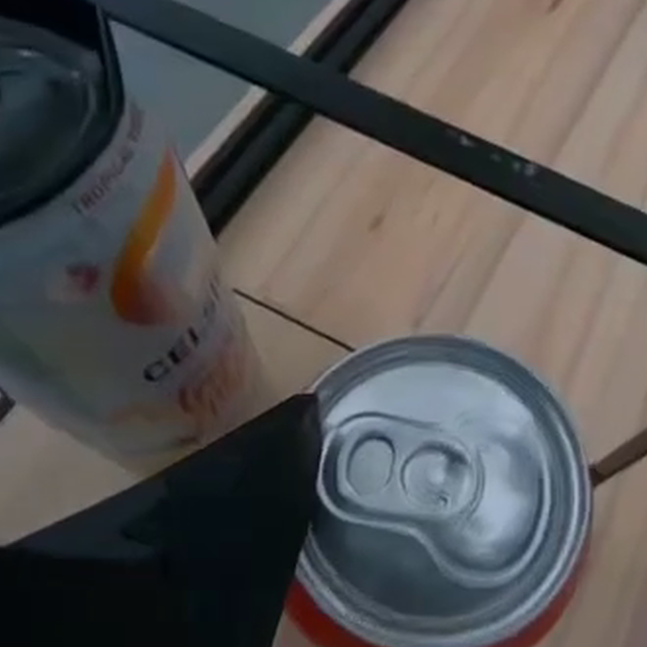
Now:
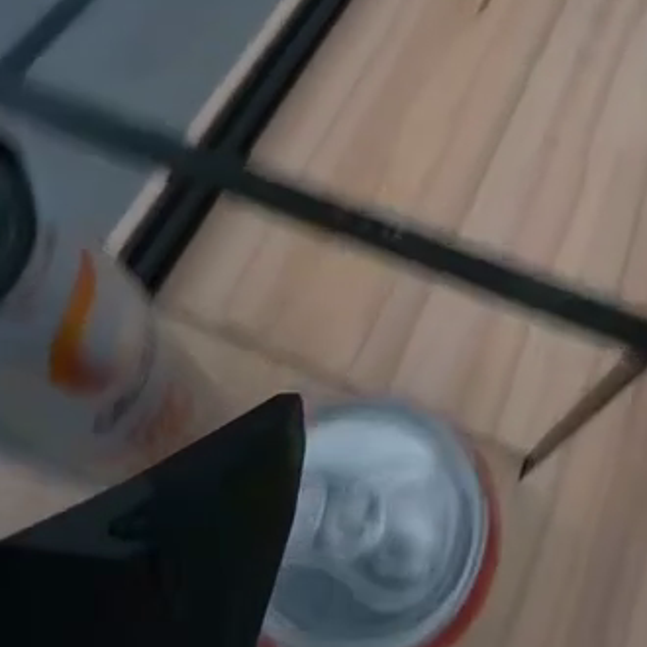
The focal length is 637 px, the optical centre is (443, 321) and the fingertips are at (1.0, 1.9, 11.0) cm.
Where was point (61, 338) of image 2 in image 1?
[132, 245]
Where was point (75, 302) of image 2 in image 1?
[150, 208]
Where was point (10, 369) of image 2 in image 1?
[71, 271]
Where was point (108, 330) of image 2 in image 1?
[179, 253]
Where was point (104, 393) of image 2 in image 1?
[167, 326]
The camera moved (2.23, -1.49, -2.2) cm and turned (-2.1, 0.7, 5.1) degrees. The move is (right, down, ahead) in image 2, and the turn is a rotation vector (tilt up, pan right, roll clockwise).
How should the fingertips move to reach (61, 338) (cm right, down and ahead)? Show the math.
In image 1: (132, 245)
Lens distortion: small
With the camera's turn undone = (132, 245) rotated by (2.1, -0.7, -5.1) degrees = (114, 249)
Disparity in y = 249 - 338 = -89 px
Pixels from centre = 249 - 321 = -72 px
Depth = (focal length * move down - pixels from centre * move ahead) / disparity = (637 * (-1.49) - (-72) * (-2.2)) / (-89) = (-949.13 - 158.4) / (-89) = -1107.53 / (-89) = 12.4 cm
Right of the camera = (x - centre x) * depth / focal length = (61 - 443) * 12.4 / 637 = -7.4 cm
Down from the camera = (y - centre y) * depth / focal length = (338 - 321) * 12.4 / 637 = 0.3 cm
Offset = (right, down, depth) - fingertips = (-7.4, 0.3, 12.4) - (1.0, 1.9, 11.0) = (-8.4, -1.6, 1.4) cm
Between the fingers? no
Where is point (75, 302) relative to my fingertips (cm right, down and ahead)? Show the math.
In image 1: (150, 208)
Lens distortion: small
With the camera's turn undone = (150, 208) rotated by (2.1, -0.7, -5.1) degrees = (129, 210)
Disparity in y = 210 - 302 = -92 px
Pixels from centre = 210 - 321 = -111 px
Depth = (focal length * move down - pixels from centre * move ahead) / disparity = (637 * (-1.49) - (-111) * (-2.2)) / (-92) = (-949.13 - 244.2) / (-92) = -1193.33 / (-92) = 13.0 cm
Right of the camera = (x - centre x) * depth / focal length = (75 - 443) * 13.0 / 637 = -7.5 cm
Down from the camera = (y - centre y) * depth / focal length = (302 - 321) * 13.0 / 637 = -0.4 cm
Offset = (right, down, depth) - fingertips = (-7.5, -0.4, 13.0) - (1.0, 1.9, 11.0) = (-8.5, -2.3, 2.0) cm
Between the fingers? no
